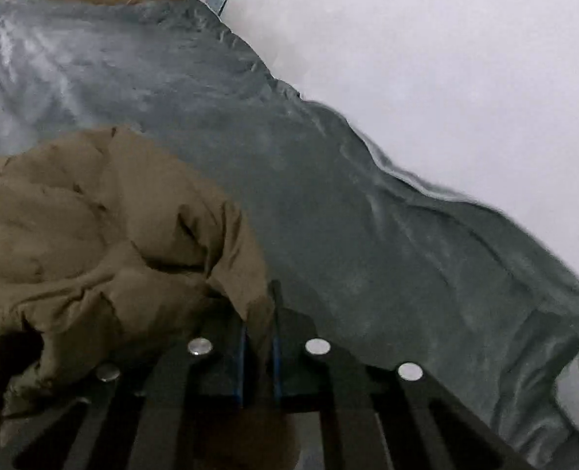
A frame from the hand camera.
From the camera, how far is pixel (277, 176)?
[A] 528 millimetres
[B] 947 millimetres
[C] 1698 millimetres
[A] 528 millimetres
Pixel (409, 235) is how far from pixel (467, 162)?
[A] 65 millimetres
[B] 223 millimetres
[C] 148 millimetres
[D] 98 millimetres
[B] 223 millimetres
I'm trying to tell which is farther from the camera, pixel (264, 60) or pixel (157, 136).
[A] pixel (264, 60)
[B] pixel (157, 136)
[A] pixel (264, 60)
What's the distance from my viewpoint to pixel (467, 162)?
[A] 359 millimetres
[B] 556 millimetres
[B] 556 millimetres
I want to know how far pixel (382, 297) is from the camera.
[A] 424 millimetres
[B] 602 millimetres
[A] 424 millimetres
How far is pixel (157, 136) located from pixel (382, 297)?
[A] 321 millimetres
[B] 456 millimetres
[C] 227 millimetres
[B] 456 millimetres
